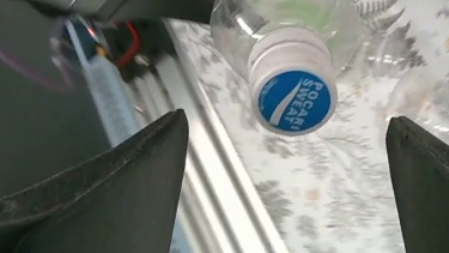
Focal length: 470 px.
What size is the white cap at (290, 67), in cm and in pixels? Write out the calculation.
Physical span ~ 3.8 cm
Endpoints: (287, 28), (296, 134)
Span in the image = sqrt((296 - 287)**2 + (134 - 28)**2) = 106 px
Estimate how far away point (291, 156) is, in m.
0.42
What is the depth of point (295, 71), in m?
0.15
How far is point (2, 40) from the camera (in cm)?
62.1
